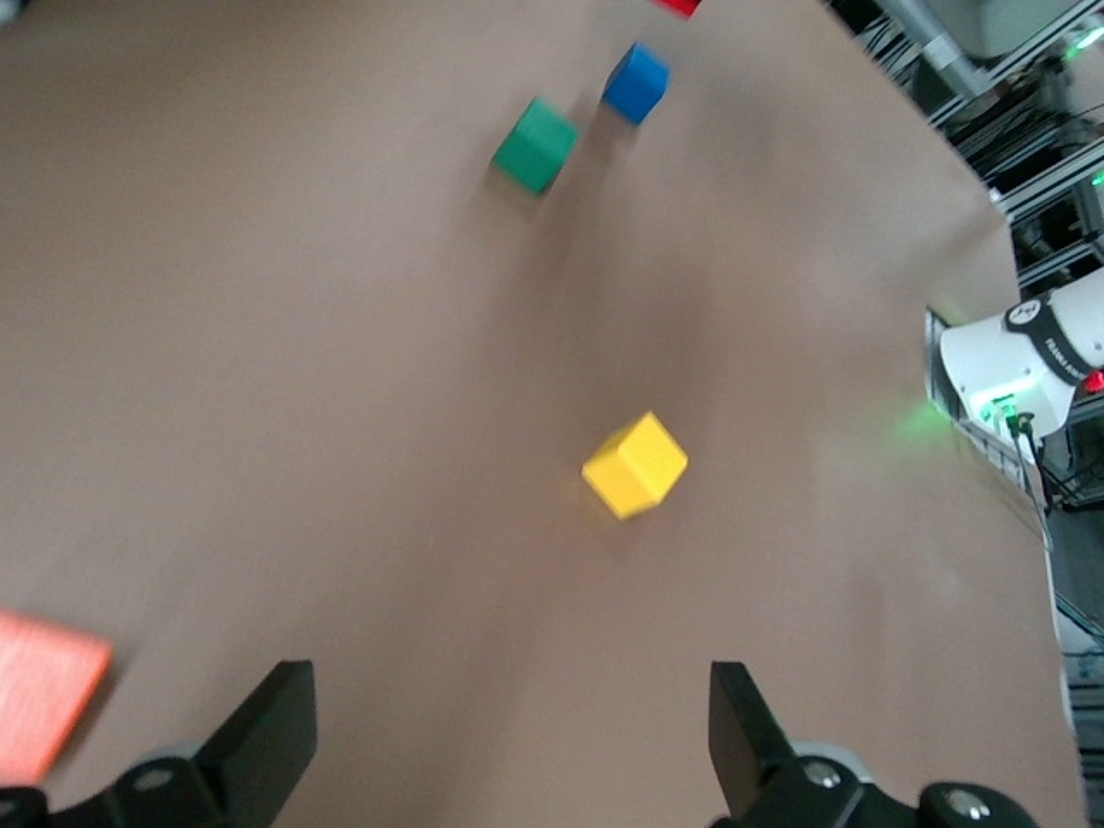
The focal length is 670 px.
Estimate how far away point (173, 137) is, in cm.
43.1
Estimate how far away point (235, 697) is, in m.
0.333
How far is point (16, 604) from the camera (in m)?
0.300
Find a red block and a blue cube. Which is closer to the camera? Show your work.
Red block: at (52, 664), depth ≈ 26.6 cm
Blue cube: at (633, 90), depth ≈ 69.3 cm
Comparison: 26.6 < 69.3
Closer to the camera: red block
